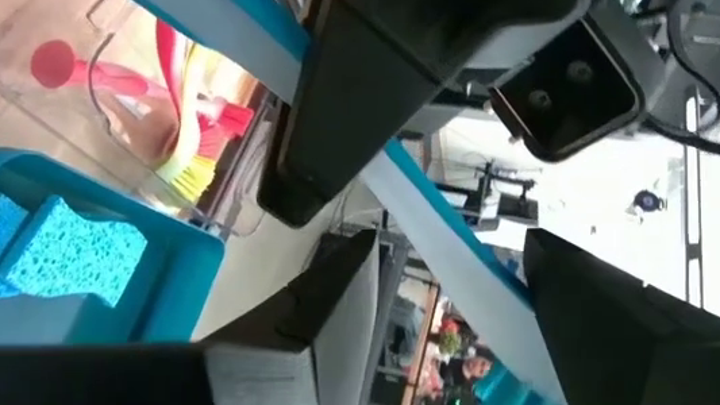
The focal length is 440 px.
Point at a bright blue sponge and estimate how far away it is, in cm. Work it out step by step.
Pixel: (73, 257)
Opposite edges: (55, 296), (84, 219)
Span in the image = √((84 − 55)² + (296 − 219)²) = 82 px
Physical span ≈ 6.1 cm
Depth = focal length × physical span / span in the image = 440 × 6.1 / 82 = 32.7 cm
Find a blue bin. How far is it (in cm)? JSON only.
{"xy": [154, 316], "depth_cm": 45.6}
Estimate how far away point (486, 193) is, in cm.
382.2
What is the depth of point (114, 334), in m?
0.433
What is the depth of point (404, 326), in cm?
305.2
